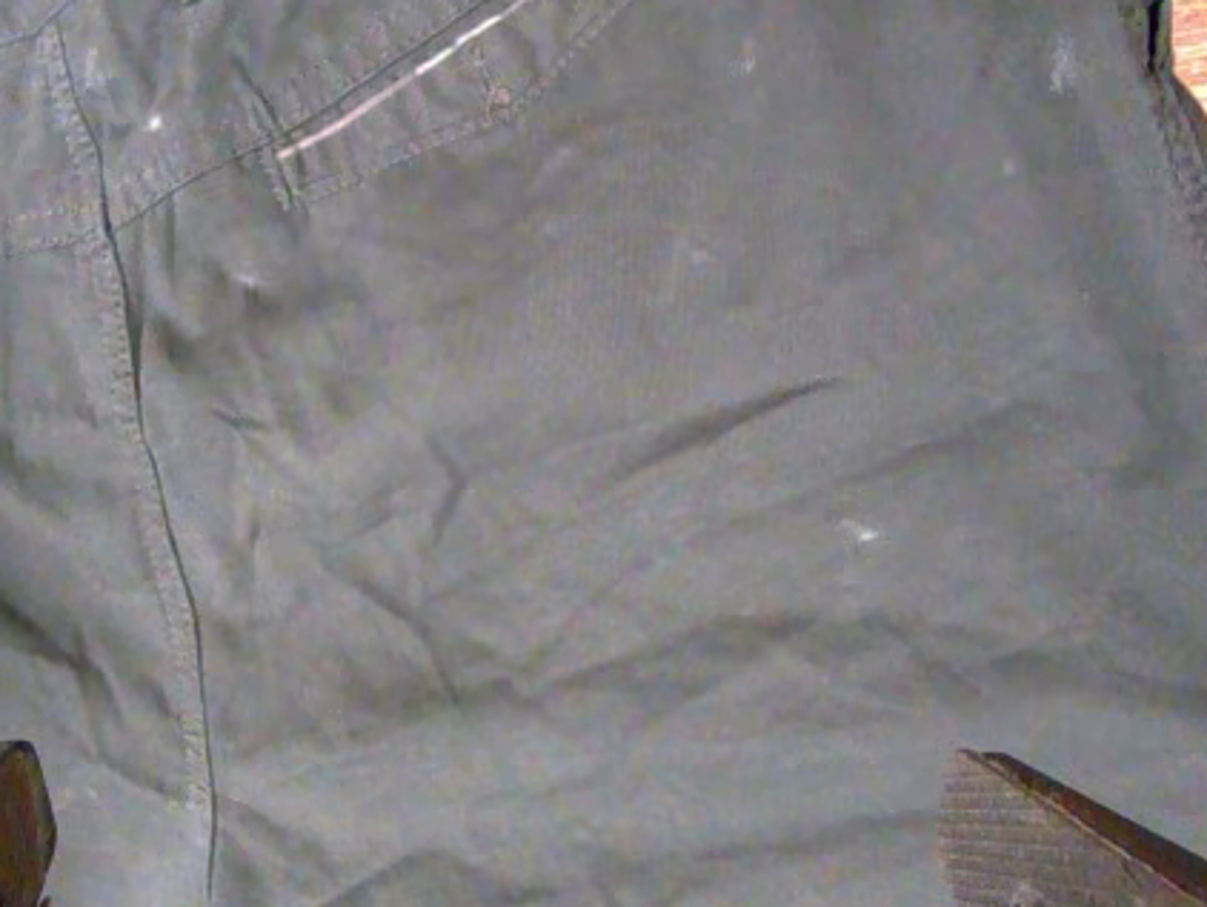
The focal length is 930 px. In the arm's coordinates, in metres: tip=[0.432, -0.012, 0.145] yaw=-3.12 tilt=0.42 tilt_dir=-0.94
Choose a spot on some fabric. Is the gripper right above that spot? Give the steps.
Fabric: at (607, 430)
Going straight down, the gripper lands at: (663, 538)
Error right in the picture: about -0.015 m
Error up in the picture: about 0.027 m
Picture right, in the arm's axes = (cos(yaw), sin(yaw)) = (cos(-3.12), sin(-3.12)) = (-1.000, -0.022)
Picture up, in the arm's axes = (-sin(yaw), cos(yaw)) = (0.022, -1.000)
Move = error right * picture right + error up * picture up = -0.015 * (-1.000, -0.022) + 0.027 * (0.022, -1.000) = (0.016, -0.027) m
Target = tip + move = (0.432, -0.012) + (0.016, -0.027) = (0.448, -0.039) m
Length of the move = sqrt(0.016^2 + (-0.027)^2) = 0.031 m
Lined up (within 0.02 m)? 0.031 >= 0.02, so no
